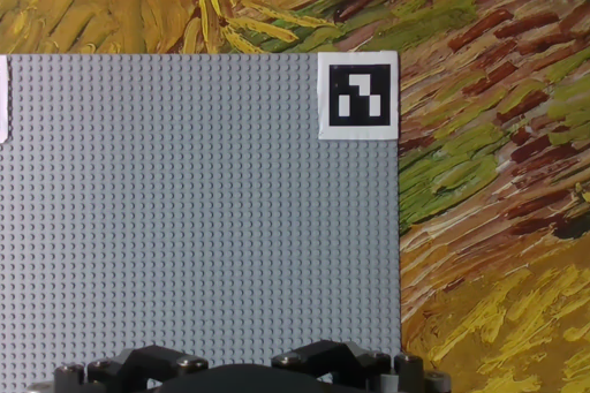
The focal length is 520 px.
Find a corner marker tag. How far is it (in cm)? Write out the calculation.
Position in the image: (356, 75)
Opposite edges: (357, 53), (357, 138)
Apparent size = 138 − 53 = 85 px
Physical size ≈ 6.9 cm
Depth = focal length × physical size ÷ apparent size = 520 × 6.9 ÷ 85 = 42.2 cm
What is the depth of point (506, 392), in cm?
42.4
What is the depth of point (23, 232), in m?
0.417
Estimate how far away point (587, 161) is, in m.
0.426
